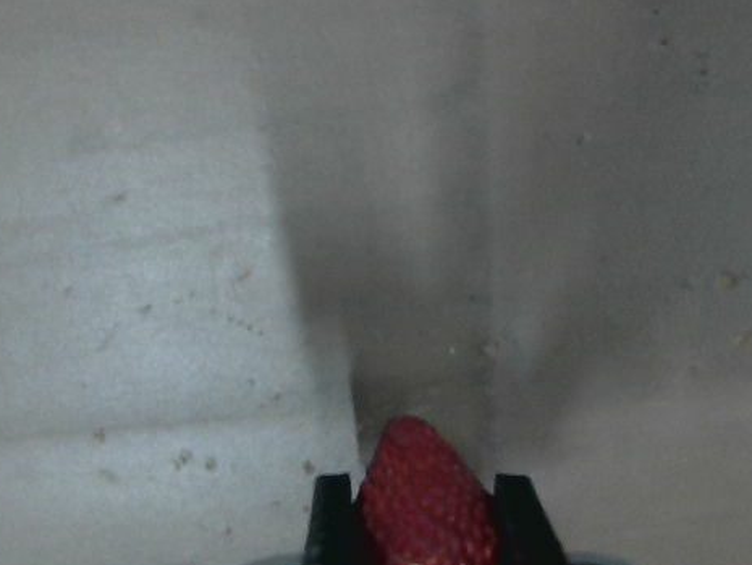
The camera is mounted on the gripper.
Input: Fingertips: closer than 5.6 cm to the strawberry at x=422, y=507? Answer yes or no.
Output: Yes.
